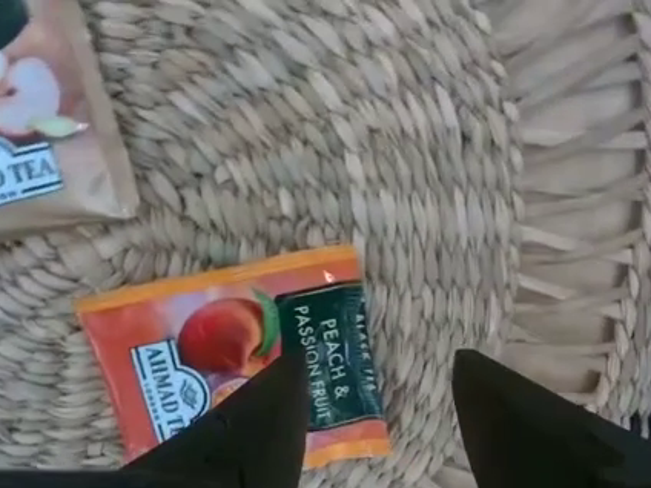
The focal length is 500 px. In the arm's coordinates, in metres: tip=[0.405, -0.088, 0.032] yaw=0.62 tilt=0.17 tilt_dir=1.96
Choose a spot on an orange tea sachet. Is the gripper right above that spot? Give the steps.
Orange tea sachet: pixel (189, 332)
Spot straight below the gripper: (367, 327)
Gap right in the image ≈ -0.047 m
Gap up in the image ≈ 0.001 m
Image right, in the arm's axes = (cos(yaw), sin(yaw)) = (cos(0.62), sin(0.62)) = (0.814, 0.581)
Image up, in the arm's axes = (-sin(yaw), cos(yaw)) = (-0.581, 0.814)
Move = gap right × image right + gap up × image up = -0.047 × (0.814, 0.581) + 0.001 × (-0.581, 0.814) = (-0.039, -0.026) m
Goal = tip + move = (0.405, -0.088) + (-0.039, -0.026) = (0.366, -0.114) m
Length of the move = √((-0.039)² + (-0.026)²) = 0.047 m
Lined up (within 0.02 m)? 0.047 ≥ 0.02, so no
